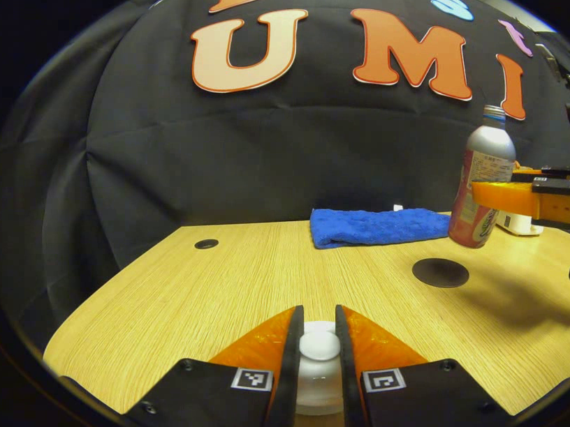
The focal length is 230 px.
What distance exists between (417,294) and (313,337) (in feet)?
0.711

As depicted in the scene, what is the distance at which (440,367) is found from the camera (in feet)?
0.166

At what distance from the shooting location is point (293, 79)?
441 mm

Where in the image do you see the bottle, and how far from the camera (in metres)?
(491, 147), 0.139 metres

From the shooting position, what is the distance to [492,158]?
142 millimetres

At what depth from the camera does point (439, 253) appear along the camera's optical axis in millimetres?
330

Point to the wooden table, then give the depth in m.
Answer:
[259, 271], 0.357 m

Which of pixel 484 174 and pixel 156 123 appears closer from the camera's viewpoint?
pixel 484 174

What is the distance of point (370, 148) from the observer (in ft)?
1.641

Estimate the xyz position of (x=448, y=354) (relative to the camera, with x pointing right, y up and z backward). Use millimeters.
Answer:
(150, -155, -129)

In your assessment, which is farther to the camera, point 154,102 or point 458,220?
point 154,102

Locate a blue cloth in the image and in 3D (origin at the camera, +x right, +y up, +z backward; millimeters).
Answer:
(381,226), at (201, -30, -436)

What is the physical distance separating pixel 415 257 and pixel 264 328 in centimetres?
33.1

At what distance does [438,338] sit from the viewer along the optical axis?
0.506ft

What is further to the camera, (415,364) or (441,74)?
(441,74)

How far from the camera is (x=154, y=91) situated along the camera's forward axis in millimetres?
442

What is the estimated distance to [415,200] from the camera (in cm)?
54.3

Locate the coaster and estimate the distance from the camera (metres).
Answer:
[440,272], 0.272 metres

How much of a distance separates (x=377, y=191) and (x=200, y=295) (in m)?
0.486

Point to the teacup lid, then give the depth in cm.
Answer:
[319,346], 9.3 cm

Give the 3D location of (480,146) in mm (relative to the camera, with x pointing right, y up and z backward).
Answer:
(192, 81, -150)

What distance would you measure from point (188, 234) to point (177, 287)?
9.94 inches
